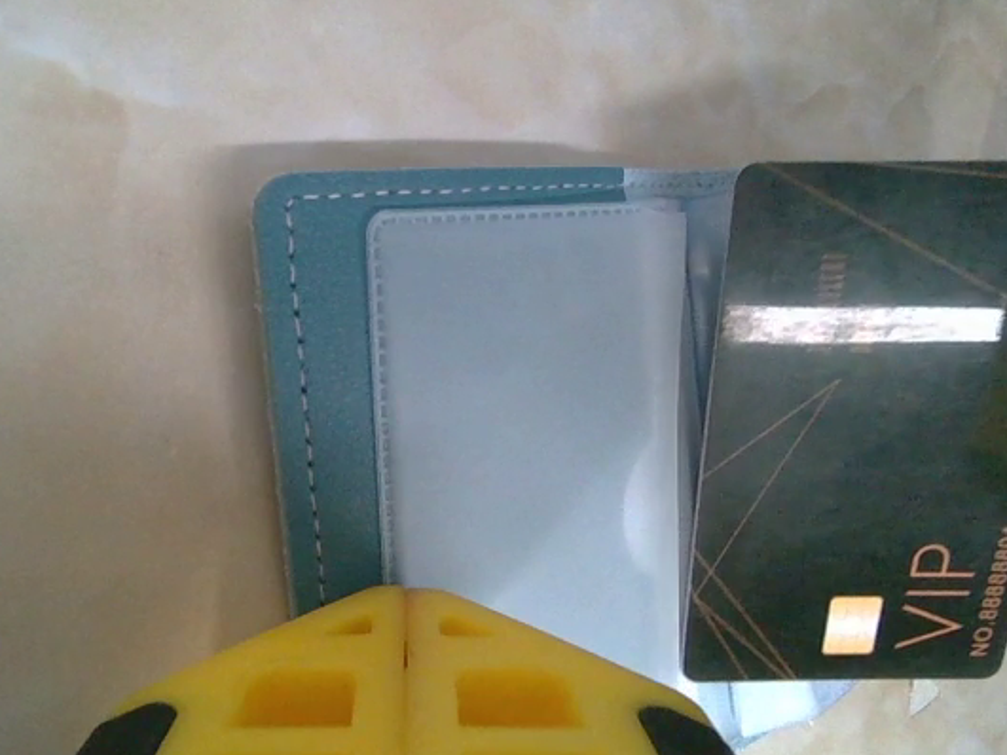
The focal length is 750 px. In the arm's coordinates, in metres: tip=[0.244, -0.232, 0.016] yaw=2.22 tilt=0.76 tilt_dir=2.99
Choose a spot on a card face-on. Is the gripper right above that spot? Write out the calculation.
Card face-on: pixel (856, 543)
Spot straight below the gripper: (384, 617)
Offset right in the picture ≈ 0.051 m
Offset up in the picture ≈ 0.010 m
Picture right, in the arm's axes = (cos(yaw), sin(yaw)) = (cos(2.22), sin(2.22)) = (-0.605, 0.797)
Picture up, in the arm's axes = (-sin(yaw), cos(yaw)) = (-0.797, -0.605)
Move = offset right × picture right + offset up × picture up = 0.051 × (-0.605, 0.797) + 0.010 × (-0.797, -0.605) = (-0.039, 0.035) m
Target = tip + move = (0.244, -0.232) + (-0.039, 0.035) = (0.205, -0.197) m
Distance to move = √((-0.039)² + 0.035²) = 0.052 m
Lined up (within 0.02 m)? 0.052 ≥ 0.02, so no
